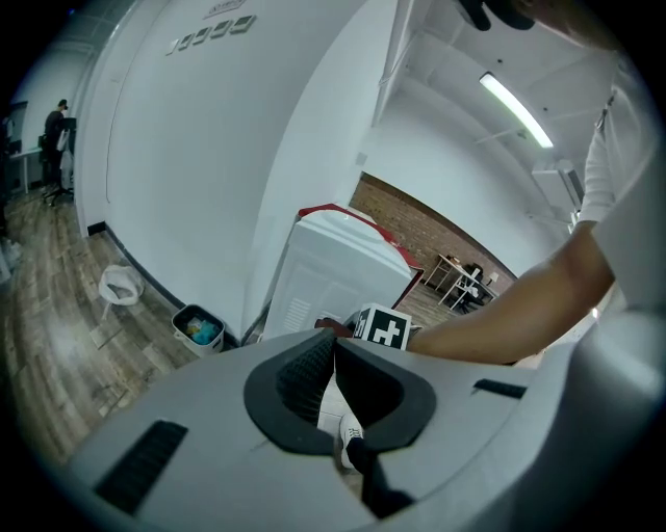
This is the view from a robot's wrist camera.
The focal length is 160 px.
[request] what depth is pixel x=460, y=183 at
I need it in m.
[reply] Pixel x=460, y=183 sits about 2.16 m away.
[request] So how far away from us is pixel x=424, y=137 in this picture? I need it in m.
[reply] Its depth is about 2.00 m.
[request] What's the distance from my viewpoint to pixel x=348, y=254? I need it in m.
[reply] Pixel x=348, y=254 sits about 0.32 m away.
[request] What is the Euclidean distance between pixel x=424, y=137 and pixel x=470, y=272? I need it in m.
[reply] Around 2.77 m, point to point.
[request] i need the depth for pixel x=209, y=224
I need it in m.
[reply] Maybe 0.48 m.
